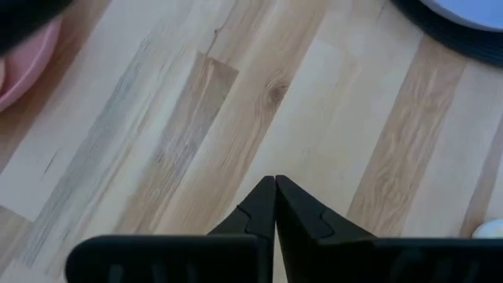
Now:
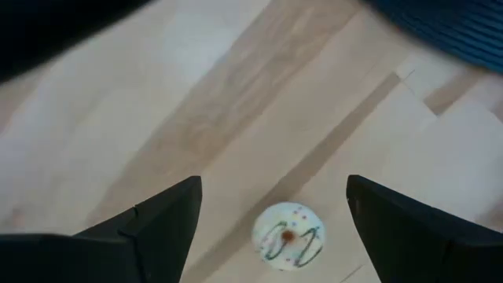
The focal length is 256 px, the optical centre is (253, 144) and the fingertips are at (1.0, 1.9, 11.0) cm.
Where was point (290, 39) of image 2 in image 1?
[429, 95]
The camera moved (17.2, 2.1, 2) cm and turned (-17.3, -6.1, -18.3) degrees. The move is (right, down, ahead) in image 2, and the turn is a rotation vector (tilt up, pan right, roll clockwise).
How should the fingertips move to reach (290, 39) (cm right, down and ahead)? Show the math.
In image 1: (429, 95)
Lens distortion: small
Without the rotation = (429, 95) rotated by (17.3, 6.1, 18.3) degrees = (510, 76)
Disparity in x = 510 - 290 = 220 px
Pixels from centre = 510 - 253 = 257 px
Depth = (focal length * move right - pixels from centre * move ahead) / disparity = (256 * 17.2 - 257 * 2) / 220 = (4403.2 - 514) / 220 = 3889.2 / 220 = 17.7 cm
Right of the camera = (x - centre x) * depth / focal length = (290 - 253) * 17.7 / 256 = 2.6 cm
Down from the camera = (y - centre y) * depth / focal length = (39 - 144) * 17.7 / 256 = -7.3 cm
From the fingertips = (right, down, depth) - fingertips = (2.6, -7.3, 17.7) - (1.0, 1.9, 11.0) = (1.6, -9.2, 6.7) cm
Would closing now pinch that exact spot? no
